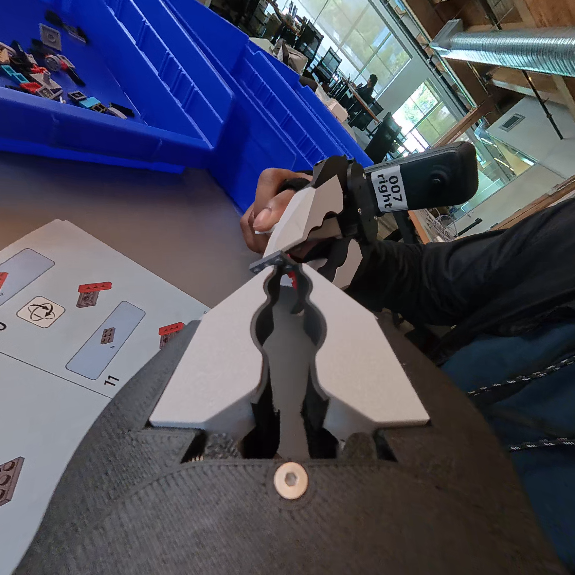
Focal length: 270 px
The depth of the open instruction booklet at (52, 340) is 15.3 centimeters.
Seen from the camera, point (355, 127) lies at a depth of 490.7 centimeters.
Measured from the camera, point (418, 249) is 43.9 centimeters away.
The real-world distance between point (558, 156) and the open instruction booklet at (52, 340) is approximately 715.0 centimeters.
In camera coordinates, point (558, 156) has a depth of 483.6 centimeters.
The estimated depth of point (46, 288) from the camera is 16.6 centimeters.
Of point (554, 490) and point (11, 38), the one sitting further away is point (11, 38).
